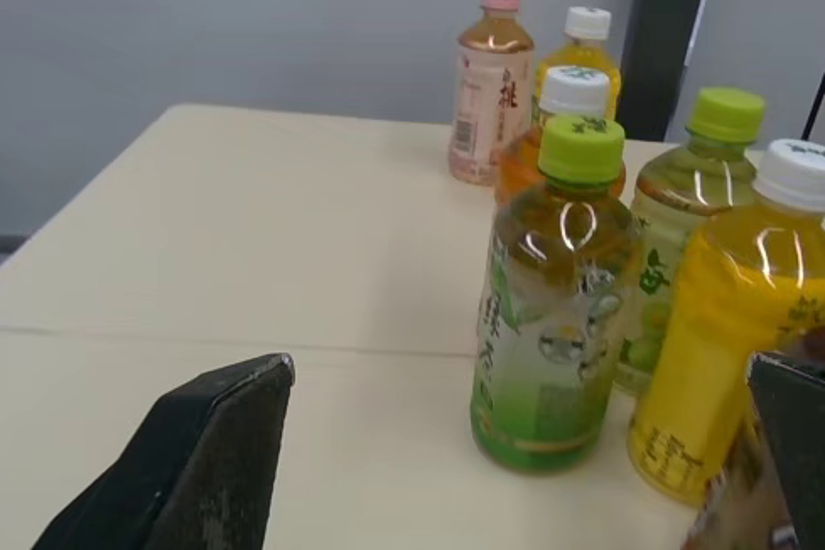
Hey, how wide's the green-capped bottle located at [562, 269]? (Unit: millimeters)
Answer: Looks like 56 mm.
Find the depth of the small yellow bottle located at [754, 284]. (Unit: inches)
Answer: About 9.1 in.
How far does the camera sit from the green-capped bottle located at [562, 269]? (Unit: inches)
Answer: Close to 9.4 in.
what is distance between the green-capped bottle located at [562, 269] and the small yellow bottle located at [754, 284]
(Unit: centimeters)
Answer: About 6.6 cm, straight-line.
